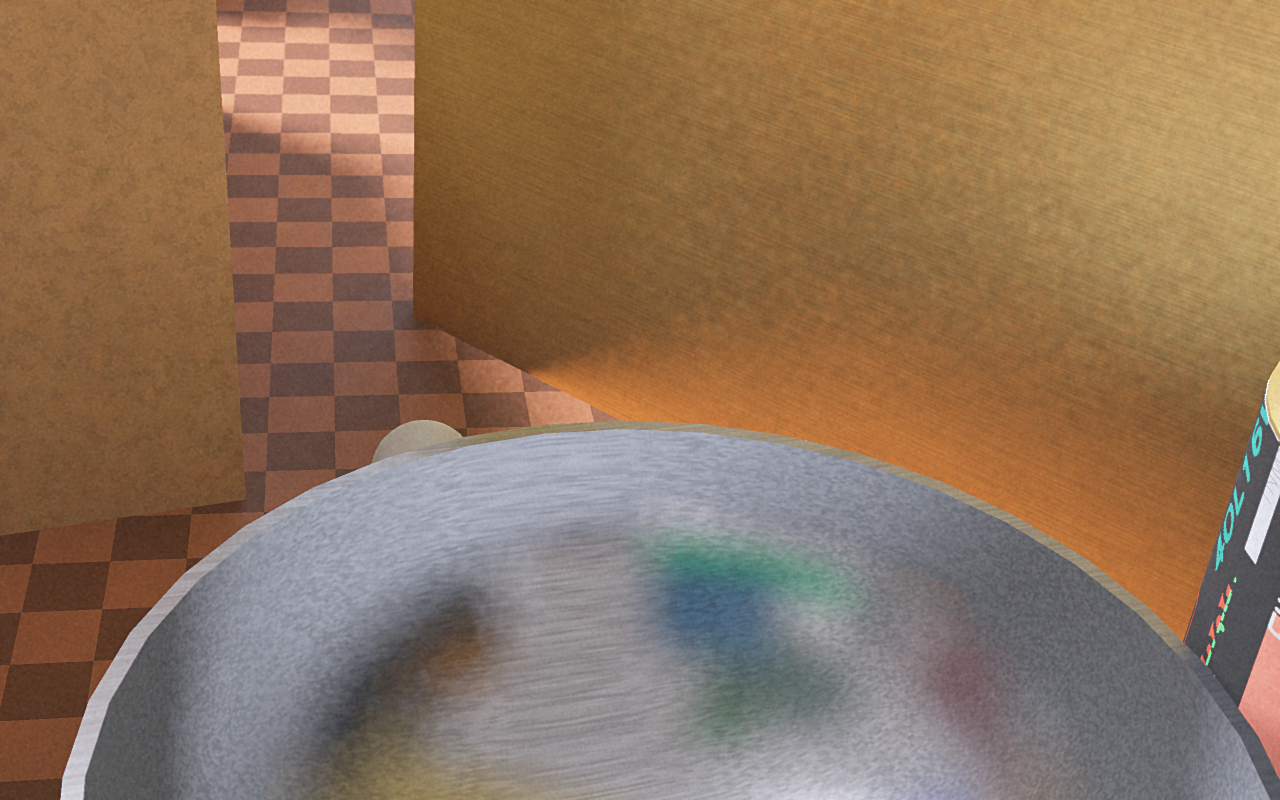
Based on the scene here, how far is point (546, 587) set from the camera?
0.326m

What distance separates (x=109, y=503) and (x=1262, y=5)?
26.3cm

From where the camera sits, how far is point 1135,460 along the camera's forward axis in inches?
13.66

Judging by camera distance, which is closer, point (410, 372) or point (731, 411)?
point (731, 411)

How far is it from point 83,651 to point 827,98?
194 millimetres

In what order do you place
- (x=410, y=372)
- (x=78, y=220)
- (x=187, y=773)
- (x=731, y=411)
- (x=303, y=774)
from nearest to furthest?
1. (x=187, y=773)
2. (x=303, y=774)
3. (x=78, y=220)
4. (x=731, y=411)
5. (x=410, y=372)

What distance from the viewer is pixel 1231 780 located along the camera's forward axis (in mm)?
263

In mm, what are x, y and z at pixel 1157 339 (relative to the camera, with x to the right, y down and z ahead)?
(102, -12, 333)

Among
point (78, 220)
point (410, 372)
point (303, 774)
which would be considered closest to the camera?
point (303, 774)

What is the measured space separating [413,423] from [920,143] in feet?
0.428

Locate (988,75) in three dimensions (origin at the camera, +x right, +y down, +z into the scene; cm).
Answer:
(6.9, -6.4, 33.4)

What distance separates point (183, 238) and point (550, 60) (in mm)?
101

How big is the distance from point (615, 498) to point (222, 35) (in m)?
0.383

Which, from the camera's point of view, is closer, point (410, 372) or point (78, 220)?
point (78, 220)

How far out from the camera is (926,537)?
0.317 meters

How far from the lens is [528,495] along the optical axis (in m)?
0.322

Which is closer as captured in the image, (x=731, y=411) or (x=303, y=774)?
(x=303, y=774)

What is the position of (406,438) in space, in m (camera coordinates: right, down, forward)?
(-0.053, 0.009, 0.383)

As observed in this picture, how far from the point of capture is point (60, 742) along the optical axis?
1.075 feet

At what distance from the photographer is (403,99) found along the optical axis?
603 mm

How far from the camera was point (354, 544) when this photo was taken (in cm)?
30.5

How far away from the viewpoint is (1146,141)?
0.318 meters

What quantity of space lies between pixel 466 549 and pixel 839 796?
8.4cm
